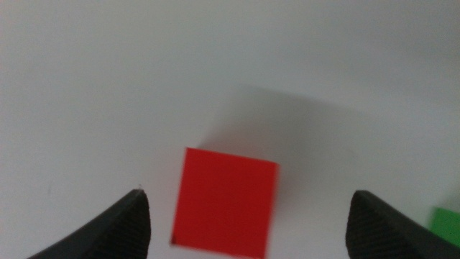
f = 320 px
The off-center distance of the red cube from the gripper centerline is 8 mm left.
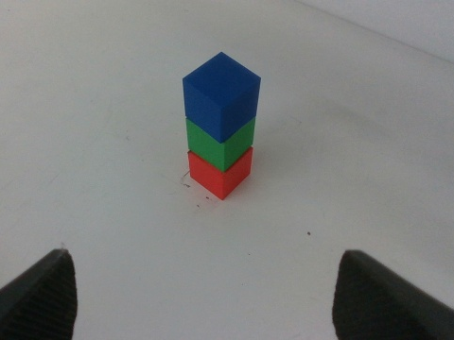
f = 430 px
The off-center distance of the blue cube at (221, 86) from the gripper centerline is 28 mm right.
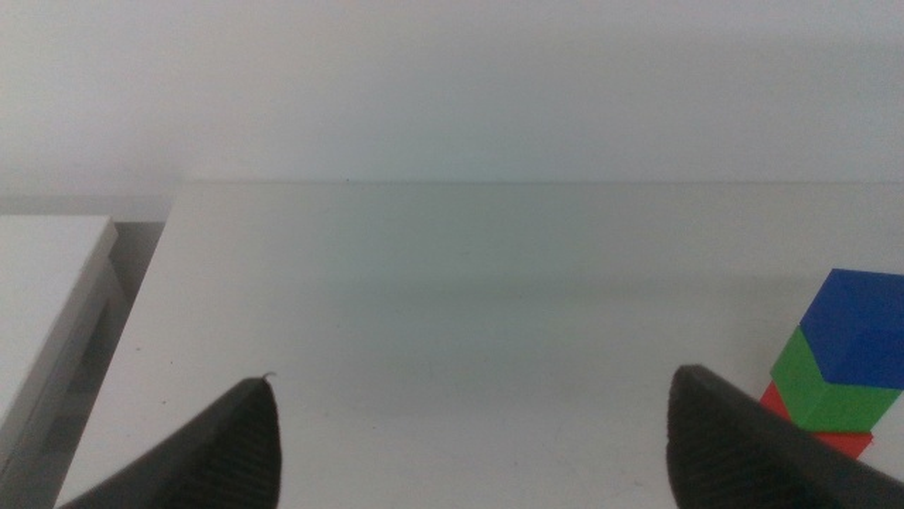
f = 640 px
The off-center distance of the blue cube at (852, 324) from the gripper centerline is 226 mm right.
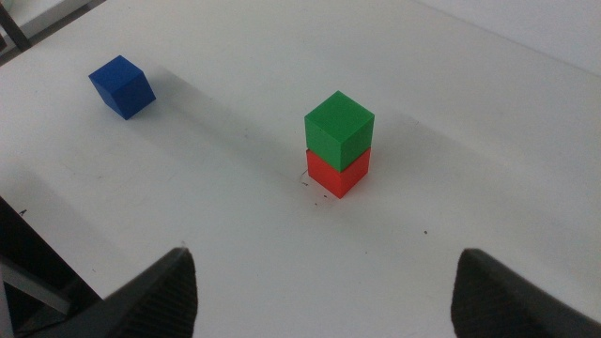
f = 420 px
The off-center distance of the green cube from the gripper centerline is 31 mm right.
